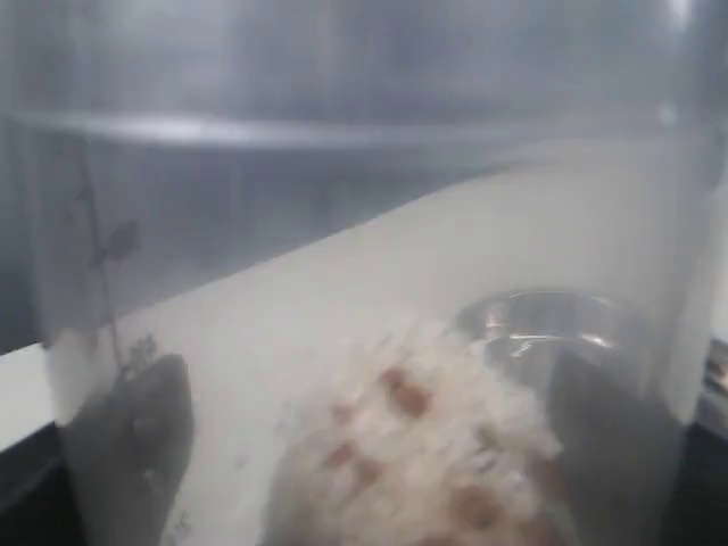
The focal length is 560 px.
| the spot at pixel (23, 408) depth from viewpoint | 45.1 cm |
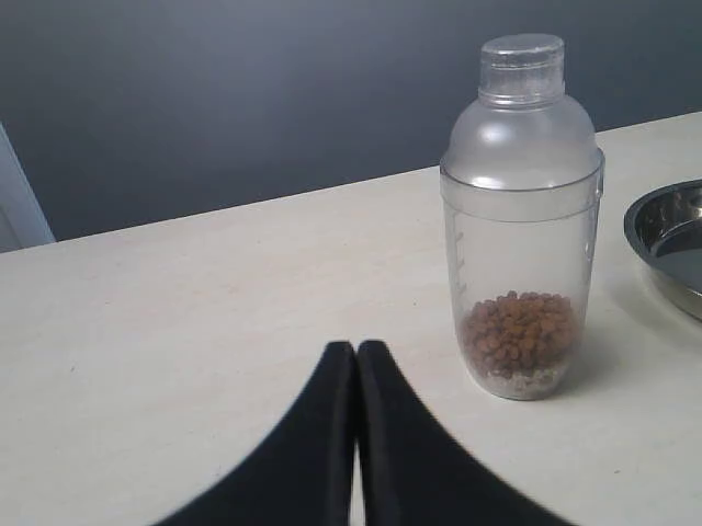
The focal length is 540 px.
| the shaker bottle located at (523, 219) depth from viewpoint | 27.8 cm |
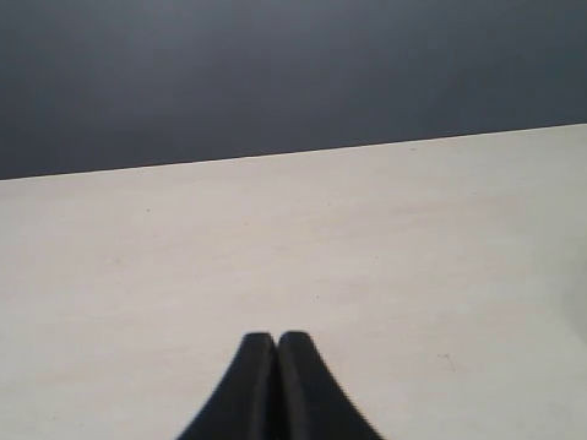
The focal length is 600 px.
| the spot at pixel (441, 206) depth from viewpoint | 58.8 cm |
